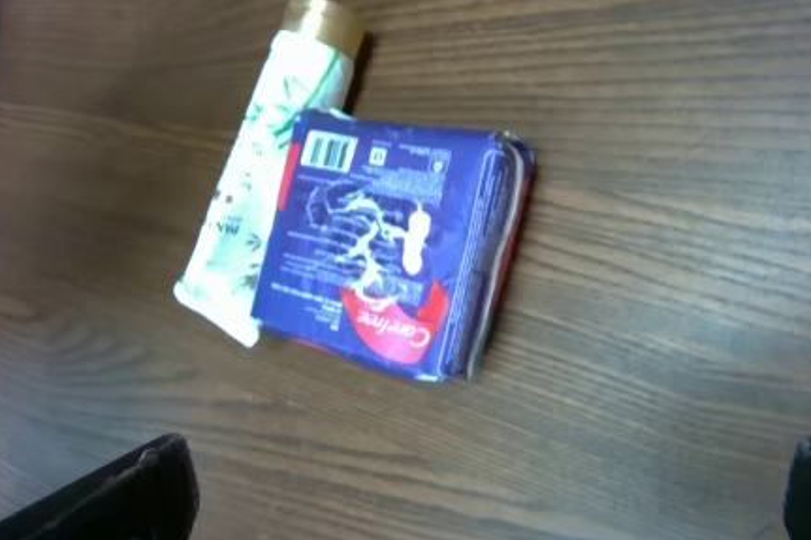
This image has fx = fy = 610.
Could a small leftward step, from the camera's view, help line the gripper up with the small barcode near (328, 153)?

Yes.

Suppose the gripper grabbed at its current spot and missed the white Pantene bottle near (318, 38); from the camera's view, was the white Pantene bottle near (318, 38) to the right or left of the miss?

Left.

